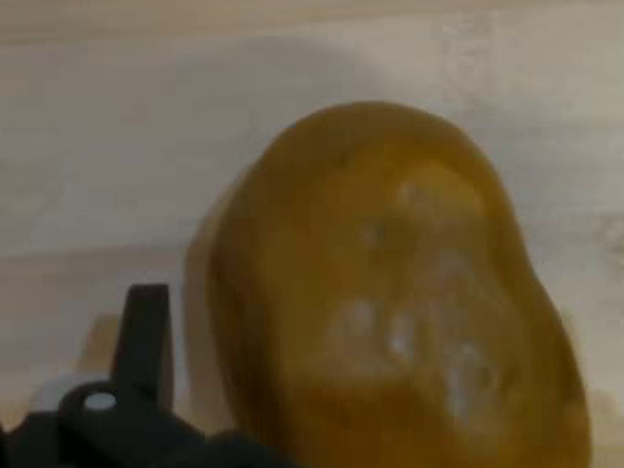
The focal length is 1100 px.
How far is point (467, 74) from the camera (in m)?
0.256
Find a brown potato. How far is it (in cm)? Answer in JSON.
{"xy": [394, 348], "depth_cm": 18.4}
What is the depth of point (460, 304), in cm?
18.7
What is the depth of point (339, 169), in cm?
19.8
